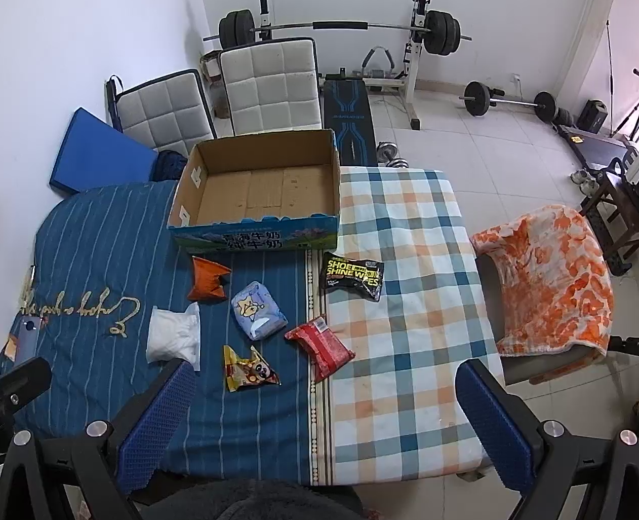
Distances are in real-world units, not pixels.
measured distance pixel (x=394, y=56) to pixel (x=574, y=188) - 164.0 cm
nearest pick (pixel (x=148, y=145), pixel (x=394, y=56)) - pixel (x=148, y=145)
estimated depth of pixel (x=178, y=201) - 58.9 cm
